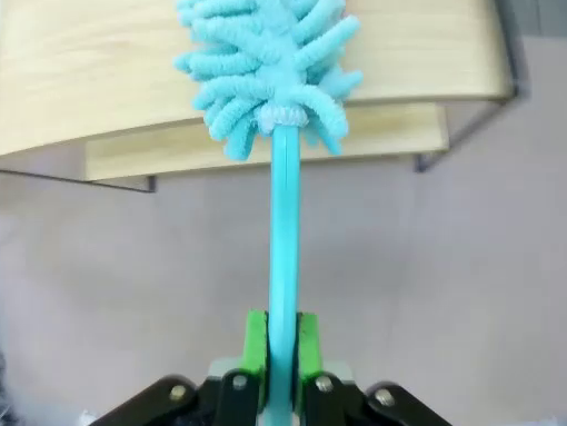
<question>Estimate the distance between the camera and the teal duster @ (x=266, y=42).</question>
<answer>13.8 centimetres.</answer>
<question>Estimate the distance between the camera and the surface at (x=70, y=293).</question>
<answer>66.9 centimetres.</answer>
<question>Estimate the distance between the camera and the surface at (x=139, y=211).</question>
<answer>62.5 centimetres.</answer>
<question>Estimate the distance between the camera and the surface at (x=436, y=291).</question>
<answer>50.3 centimetres.</answer>
